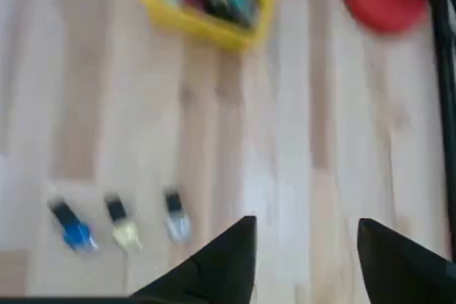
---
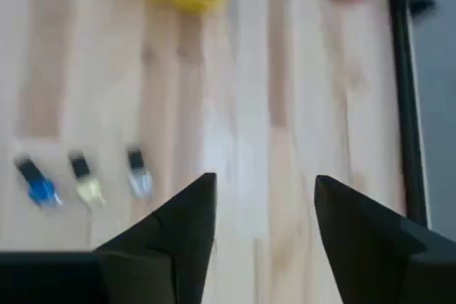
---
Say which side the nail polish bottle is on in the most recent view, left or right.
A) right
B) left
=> B) left
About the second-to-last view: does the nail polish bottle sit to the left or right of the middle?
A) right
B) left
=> B) left
